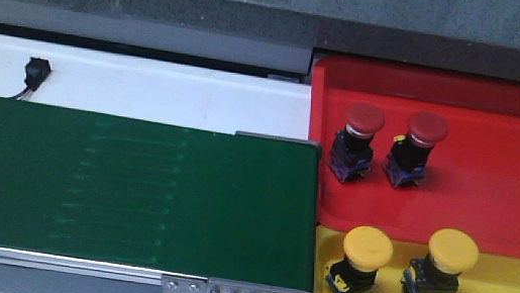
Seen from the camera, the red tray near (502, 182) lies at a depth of 538 mm.
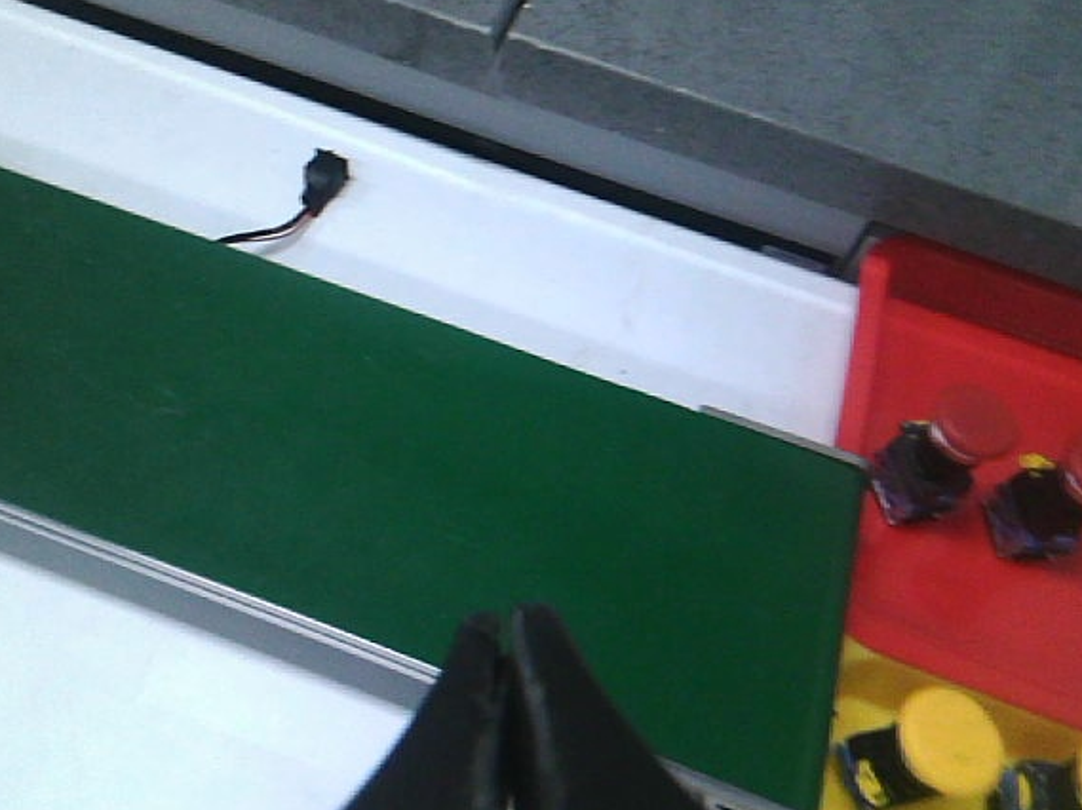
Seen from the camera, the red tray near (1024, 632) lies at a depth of 445 mm.
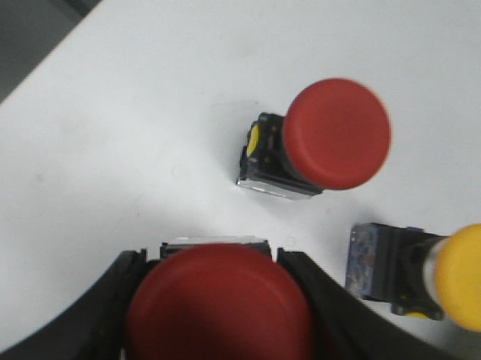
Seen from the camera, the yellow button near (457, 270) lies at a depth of 145 mm.
